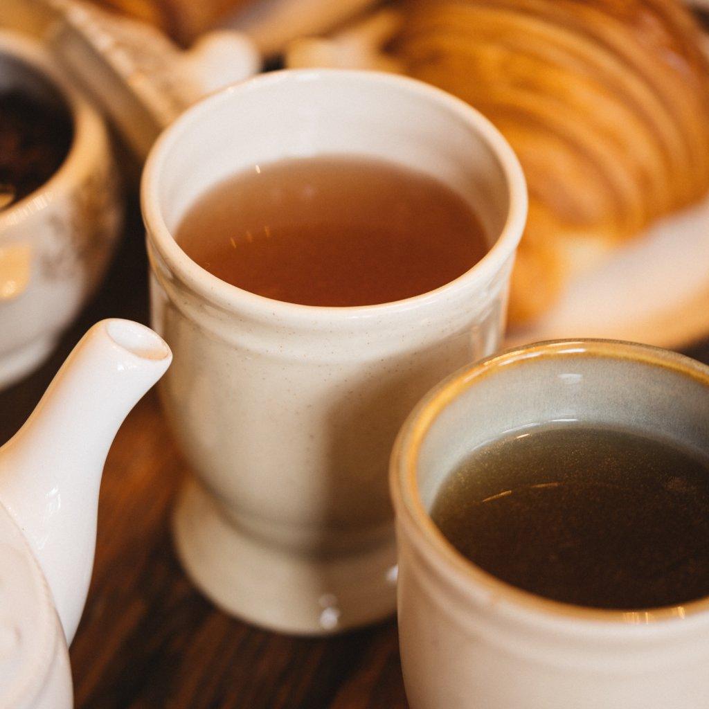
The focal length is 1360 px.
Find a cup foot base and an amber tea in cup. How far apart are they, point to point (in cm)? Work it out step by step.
Cup foot base: at (279, 576), depth ≈ 30.5 cm
Amber tea in cup: at (332, 232), depth ≈ 29.6 cm
Gap in the image plane ≈ 7.7 cm
Depth gap = 30.5 − 29.6 = 0.9 cm
Distance = √(gap in the image plane² + depth gap²) = √(7.7² + 0.9²) = 7.8 cm
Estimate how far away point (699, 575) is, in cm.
23.6
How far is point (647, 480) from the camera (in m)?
0.252
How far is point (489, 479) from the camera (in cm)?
25.2
